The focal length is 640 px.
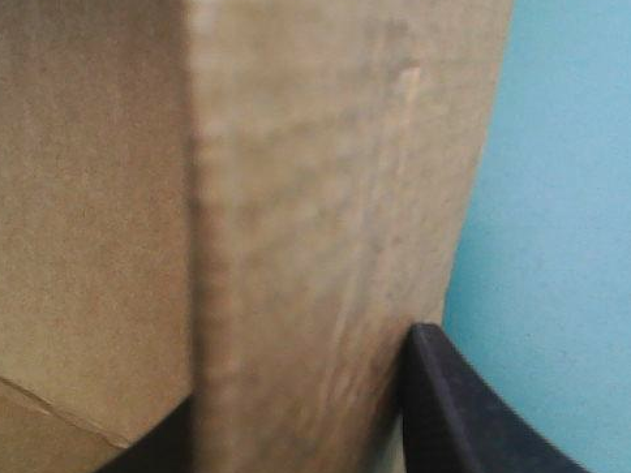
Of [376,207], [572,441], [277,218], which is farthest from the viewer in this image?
[572,441]

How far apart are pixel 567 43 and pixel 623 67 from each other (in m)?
0.028

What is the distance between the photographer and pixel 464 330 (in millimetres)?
285

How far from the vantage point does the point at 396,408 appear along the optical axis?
12.2 cm

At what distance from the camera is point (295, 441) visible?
7.7 centimetres

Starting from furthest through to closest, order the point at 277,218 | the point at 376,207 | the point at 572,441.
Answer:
the point at 572,441
the point at 376,207
the point at 277,218

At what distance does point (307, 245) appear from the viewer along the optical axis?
0.225ft

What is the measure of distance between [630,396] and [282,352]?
0.241 meters

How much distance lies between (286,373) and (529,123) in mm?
258

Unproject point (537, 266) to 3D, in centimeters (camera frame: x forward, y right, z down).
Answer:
(28.3, 9.8, 1.3)

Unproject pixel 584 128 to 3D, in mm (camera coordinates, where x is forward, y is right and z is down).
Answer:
(291, 123, -50)

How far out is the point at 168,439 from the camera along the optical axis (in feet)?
0.267

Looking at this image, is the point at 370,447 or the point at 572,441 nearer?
the point at 370,447

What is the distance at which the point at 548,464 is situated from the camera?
0.076 metres

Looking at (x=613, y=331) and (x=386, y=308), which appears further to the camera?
(x=613, y=331)

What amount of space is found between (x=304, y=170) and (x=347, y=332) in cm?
3.0

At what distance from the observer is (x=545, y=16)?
1.008ft

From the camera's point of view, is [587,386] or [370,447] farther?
[587,386]

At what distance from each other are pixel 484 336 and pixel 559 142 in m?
0.096

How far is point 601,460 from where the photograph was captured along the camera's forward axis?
0.858 feet

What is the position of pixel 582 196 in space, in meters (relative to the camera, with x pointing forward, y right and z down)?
(0.285, 0.119, -0.018)

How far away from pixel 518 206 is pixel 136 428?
0.188m

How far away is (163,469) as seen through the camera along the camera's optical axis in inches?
2.93
